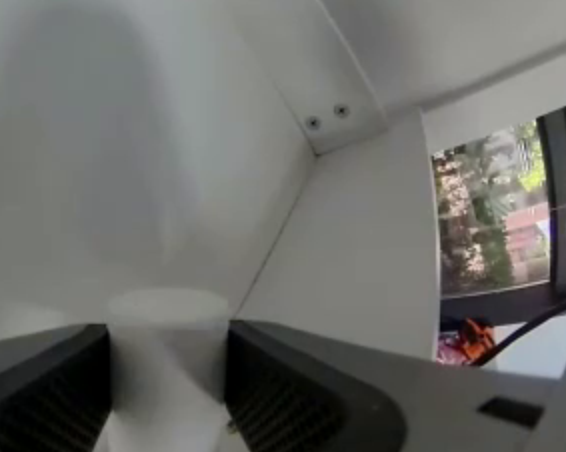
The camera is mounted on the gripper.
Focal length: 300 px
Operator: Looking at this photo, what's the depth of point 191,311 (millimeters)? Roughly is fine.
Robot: 94 millimeters.
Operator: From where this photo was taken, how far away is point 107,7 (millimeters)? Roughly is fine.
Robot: 128 millimeters.
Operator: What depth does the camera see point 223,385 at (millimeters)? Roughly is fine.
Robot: 101 millimeters.
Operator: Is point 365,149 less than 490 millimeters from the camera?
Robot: Yes.
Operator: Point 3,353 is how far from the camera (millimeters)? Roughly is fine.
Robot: 52 millimeters.
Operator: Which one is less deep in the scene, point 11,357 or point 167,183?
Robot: Point 11,357.
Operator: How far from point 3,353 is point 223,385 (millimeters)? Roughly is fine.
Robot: 71 millimeters.
